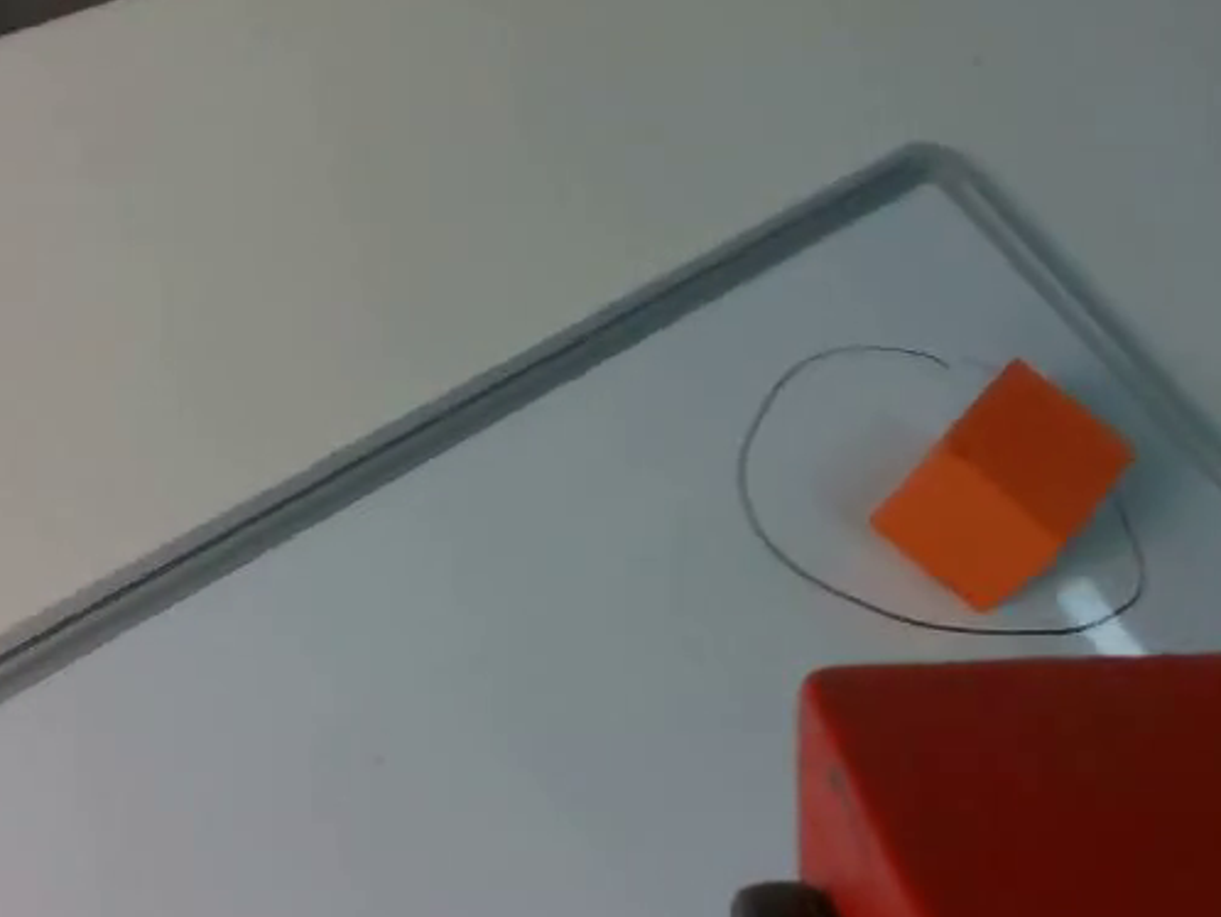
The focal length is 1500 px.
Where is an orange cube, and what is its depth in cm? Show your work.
Pixel: (1023, 469)
Edges: (929, 573), (1080, 406)
Apparent size = √((1080 − 929)² + (573 − 406)²) = 225 px
Actual size ≈ 7.1 cm
Distance from the camera = focal length × actual size / apparent size = 1500 × 7.1 / 225 = 47.3 cm
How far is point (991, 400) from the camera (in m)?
0.474
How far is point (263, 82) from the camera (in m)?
0.536
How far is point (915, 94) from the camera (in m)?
0.619
